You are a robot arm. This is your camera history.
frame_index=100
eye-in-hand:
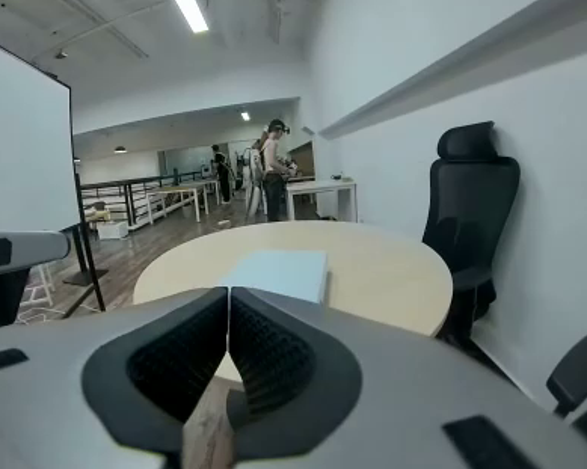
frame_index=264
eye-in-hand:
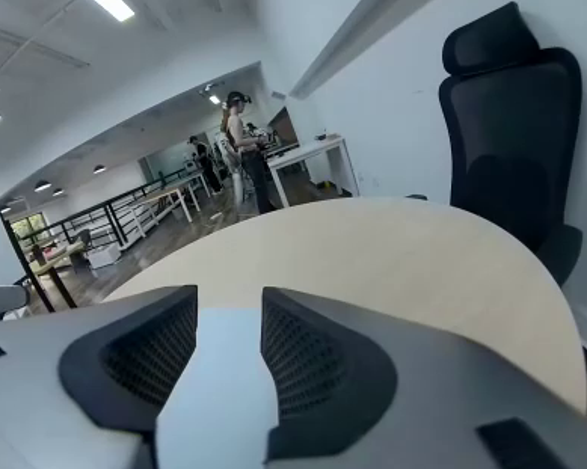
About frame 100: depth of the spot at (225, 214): 481 cm
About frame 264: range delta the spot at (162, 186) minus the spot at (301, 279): 371 cm
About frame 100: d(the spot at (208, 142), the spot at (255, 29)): 264 cm
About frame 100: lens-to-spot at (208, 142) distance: 457 cm
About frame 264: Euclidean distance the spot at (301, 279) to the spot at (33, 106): 554 cm
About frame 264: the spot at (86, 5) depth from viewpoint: 105 cm
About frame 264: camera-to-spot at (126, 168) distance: 369 cm
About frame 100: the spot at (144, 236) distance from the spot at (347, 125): 369 cm
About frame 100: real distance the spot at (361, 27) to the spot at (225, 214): 420 cm
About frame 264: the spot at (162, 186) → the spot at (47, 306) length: 396 cm
